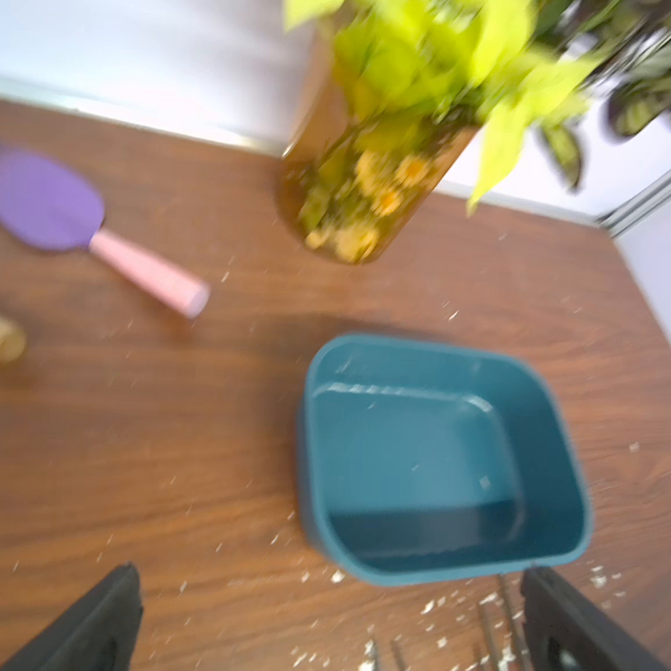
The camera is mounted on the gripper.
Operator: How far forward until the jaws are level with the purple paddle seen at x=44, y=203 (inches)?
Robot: 10.8 inches.
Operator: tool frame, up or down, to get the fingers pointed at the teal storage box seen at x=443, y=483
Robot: Down.
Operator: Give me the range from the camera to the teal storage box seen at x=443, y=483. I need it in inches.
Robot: 13.8 inches.
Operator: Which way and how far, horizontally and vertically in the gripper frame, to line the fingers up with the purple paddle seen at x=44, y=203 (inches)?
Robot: Left 9.0 inches / up 1.8 inches.
